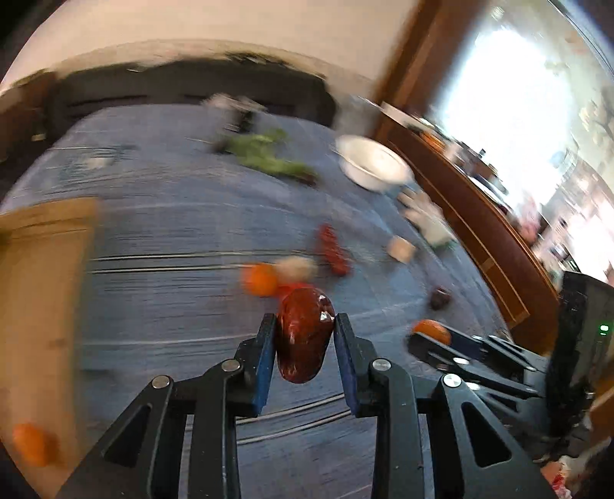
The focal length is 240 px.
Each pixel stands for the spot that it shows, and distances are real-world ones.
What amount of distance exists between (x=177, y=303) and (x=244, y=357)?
124 millimetres

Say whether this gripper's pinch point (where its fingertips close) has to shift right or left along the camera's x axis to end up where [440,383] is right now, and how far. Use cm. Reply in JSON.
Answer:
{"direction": "right", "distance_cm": 4.8}

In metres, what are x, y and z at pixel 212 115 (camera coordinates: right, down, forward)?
(-0.227, -0.350, 0.467)

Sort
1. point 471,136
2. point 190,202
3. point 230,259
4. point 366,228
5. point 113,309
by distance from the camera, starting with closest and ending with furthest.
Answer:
1. point 113,309
2. point 230,259
3. point 190,202
4. point 366,228
5. point 471,136

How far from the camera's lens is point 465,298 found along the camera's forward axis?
0.31m

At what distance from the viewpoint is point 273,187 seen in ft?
1.03

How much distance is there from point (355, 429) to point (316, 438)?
0.03m

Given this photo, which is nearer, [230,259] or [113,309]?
[113,309]

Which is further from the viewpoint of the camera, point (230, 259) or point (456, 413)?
point (230, 259)

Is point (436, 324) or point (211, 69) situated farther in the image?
point (211, 69)

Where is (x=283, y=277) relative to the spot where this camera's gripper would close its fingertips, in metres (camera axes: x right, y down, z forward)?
(-0.020, -0.018, 0.080)

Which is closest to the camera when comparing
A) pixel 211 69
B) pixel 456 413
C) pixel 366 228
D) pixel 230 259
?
pixel 456 413

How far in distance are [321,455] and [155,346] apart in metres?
0.15

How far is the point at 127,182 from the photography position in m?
0.24

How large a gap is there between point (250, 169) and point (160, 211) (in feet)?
0.51

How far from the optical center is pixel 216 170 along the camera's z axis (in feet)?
1.02

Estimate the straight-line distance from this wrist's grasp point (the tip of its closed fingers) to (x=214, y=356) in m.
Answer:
0.09

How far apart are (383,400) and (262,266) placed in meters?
0.16

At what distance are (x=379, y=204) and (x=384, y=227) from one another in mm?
71

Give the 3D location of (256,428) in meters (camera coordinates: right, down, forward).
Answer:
(-0.035, 0.119, 0.133)

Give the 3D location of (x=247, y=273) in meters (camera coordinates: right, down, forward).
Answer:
(-0.052, 0.013, 0.204)

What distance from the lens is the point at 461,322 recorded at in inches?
10.75

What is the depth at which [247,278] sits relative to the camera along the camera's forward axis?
0.20 metres

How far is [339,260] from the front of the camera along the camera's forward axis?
248mm

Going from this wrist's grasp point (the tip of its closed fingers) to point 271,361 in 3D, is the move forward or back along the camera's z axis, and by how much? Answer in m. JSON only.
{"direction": "back", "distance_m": 0.036}

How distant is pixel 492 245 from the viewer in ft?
1.80

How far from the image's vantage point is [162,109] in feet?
1.41
